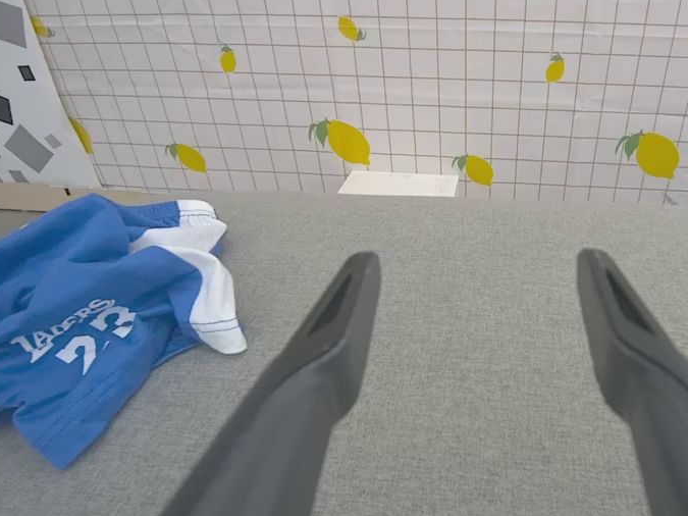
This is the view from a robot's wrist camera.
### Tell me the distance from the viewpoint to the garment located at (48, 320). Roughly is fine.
About 28 centimetres from the camera.

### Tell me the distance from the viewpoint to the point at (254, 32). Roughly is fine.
About 89 centimetres from the camera.

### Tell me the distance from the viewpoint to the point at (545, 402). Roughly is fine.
About 24 centimetres from the camera.

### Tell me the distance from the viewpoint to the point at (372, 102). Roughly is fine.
About 90 centimetres from the camera.

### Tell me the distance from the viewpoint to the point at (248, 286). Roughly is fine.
About 36 centimetres from the camera.

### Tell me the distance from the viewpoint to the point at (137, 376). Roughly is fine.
About 29 centimetres from the camera.

